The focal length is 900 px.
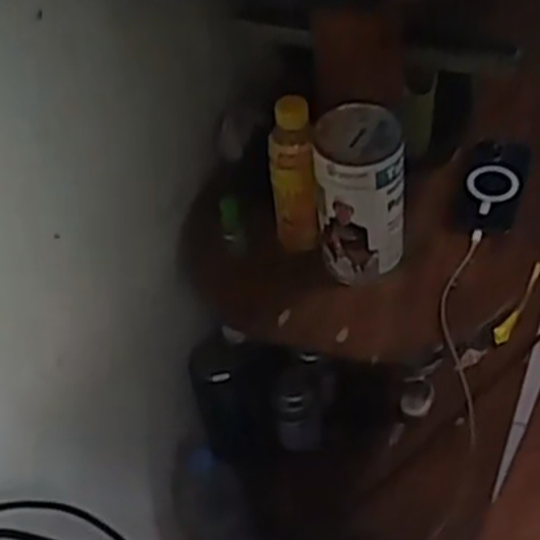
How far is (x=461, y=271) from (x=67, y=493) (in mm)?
544

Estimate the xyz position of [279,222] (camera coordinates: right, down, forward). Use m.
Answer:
(0.010, -0.051, 0.979)

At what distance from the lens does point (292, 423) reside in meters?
1.193

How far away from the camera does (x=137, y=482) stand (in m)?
1.145

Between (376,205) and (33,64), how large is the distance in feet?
1.136

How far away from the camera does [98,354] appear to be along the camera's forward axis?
1064 mm

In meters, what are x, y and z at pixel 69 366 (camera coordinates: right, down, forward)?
(-0.231, 0.112, 1.056)

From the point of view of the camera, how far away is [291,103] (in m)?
0.859

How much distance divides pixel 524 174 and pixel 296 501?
1.792 feet

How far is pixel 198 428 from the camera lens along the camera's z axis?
1151 mm

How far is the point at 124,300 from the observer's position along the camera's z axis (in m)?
1.037

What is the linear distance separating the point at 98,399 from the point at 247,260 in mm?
259

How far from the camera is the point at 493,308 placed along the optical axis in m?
0.915

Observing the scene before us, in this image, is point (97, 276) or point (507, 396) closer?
point (97, 276)

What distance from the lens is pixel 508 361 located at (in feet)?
4.499

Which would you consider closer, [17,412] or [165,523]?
[17,412]

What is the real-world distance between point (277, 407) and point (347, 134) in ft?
1.455

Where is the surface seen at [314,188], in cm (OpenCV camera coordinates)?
(4.6, -8.3, 92.6)

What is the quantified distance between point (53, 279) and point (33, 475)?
10.27 inches

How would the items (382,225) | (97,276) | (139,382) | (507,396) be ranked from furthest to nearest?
(507,396) > (139,382) > (97,276) > (382,225)

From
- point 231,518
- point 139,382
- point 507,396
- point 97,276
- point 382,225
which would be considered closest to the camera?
point 382,225

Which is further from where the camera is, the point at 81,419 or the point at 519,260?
the point at 81,419

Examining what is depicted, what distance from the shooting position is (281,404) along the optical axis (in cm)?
117.4
